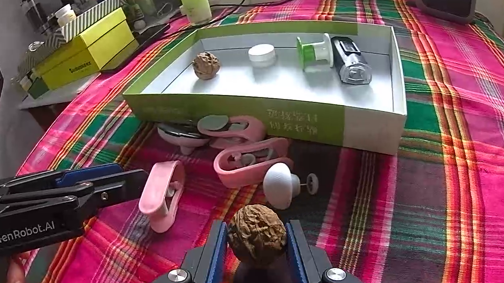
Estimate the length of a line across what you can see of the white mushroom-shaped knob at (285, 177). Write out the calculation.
Physical span ≈ 2.1 cm
Edges: (278, 162), (295, 196)
Apparent span = sqrt((295 - 278)^2 + (196 - 162)^2) = 38 px
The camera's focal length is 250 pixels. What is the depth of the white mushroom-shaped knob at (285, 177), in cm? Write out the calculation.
Distance from the camera = focal length * physical span / apparent span = 250 * 2.1 / 38 = 13.8 cm
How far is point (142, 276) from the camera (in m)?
0.134
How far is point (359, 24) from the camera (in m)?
0.207
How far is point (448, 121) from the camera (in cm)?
15.1
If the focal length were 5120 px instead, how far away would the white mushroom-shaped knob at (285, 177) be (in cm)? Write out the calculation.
Distance from the camera = focal length * physical span / apparent span = 5120 * 2.1 / 38 = 282.9 cm
